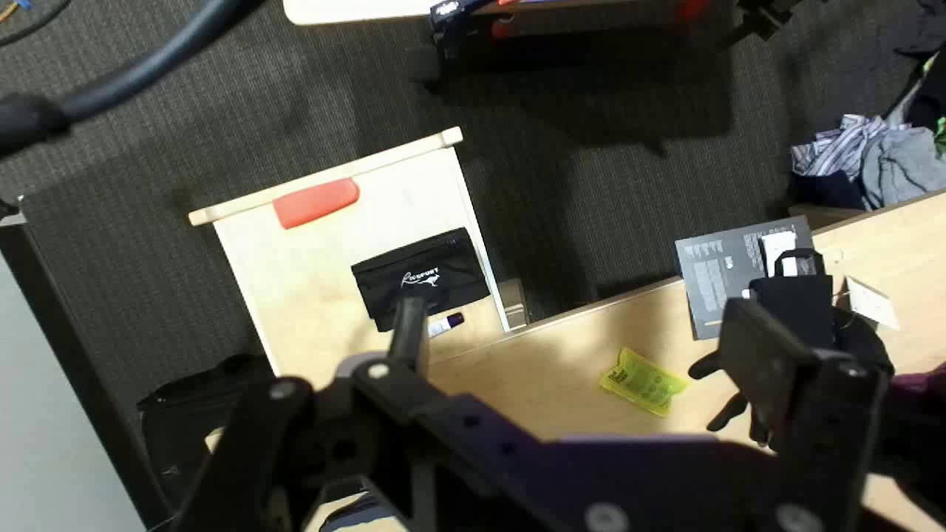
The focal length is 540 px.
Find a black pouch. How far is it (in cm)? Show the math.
Location: (429, 270)
Endpoints: (363, 299), (477, 260)
Span in pixels = √((477 - 363)² + (299 - 260)²) = 120 px
Real span ≈ 17.0 cm
Distance from the camera = focal length · real span / span in pixels = 540 · 17.0 / 120 = 76.5 cm
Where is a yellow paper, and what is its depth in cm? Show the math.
Location: (635, 379)
Endpoints: (614, 367), (670, 399)
Span in pixels = √((670 - 614)² + (399 - 367)²) = 64 px
Real span ≈ 8.5 cm
Distance from the camera = focal length · real span / span in pixels = 540 · 8.5 / 64 = 71.7 cm
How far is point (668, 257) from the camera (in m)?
1.528
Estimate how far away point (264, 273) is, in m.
0.771
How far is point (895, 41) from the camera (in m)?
1.404
